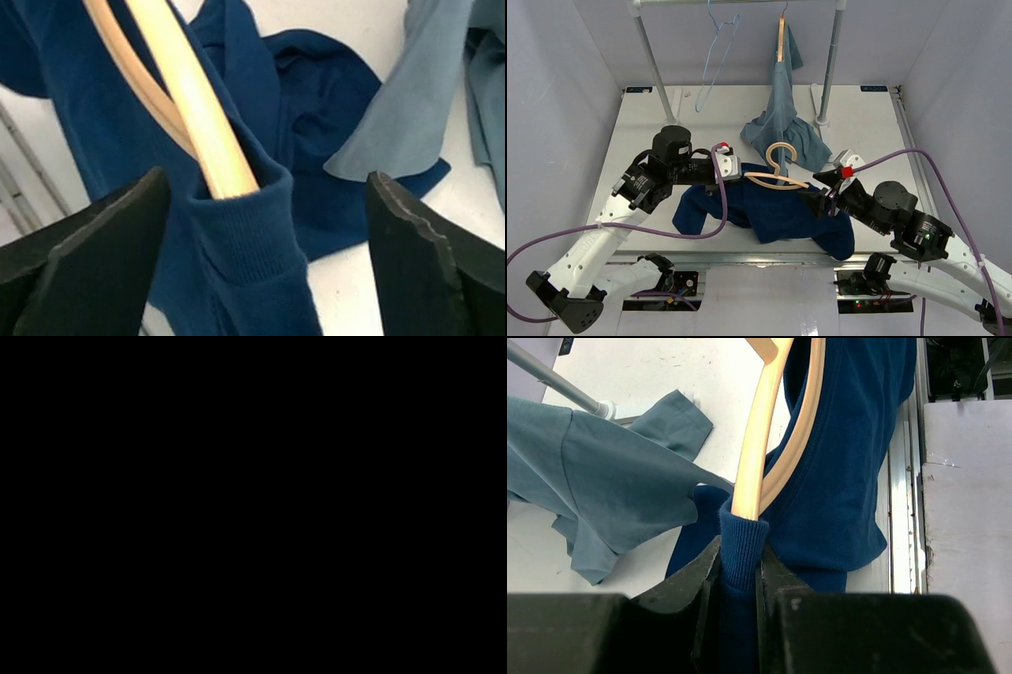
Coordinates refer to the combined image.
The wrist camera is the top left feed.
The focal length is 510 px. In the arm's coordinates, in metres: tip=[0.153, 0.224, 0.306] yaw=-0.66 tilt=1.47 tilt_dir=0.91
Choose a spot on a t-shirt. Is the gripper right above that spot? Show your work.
T-shirt: pixel (247, 328)
Spot straight below the gripper: (265, 183)
Error right in the picture: about -0.004 m
Error up in the picture: about -0.039 m
Picture right, in the arm's axes = (cos(yaw), sin(yaw)) = (cos(-0.66), sin(-0.66)) = (0.790, -0.613)
Picture up, in the arm's axes = (-sin(yaw), cos(yaw)) = (0.613, 0.790)
Move = error right * picture right + error up * picture up = -0.004 * (0.790, -0.613) + (-0.039) * (0.613, 0.790) = (-0.027, -0.028) m
New position = tip + move = (0.153, 0.224) + (-0.027, -0.028) = (0.126, 0.196) m
Length of the move = sqrt((-0.027)^2 + (-0.028)^2) = 0.039 m
Lined up (within 0.02 m)? 0.039 >= 0.02, so no
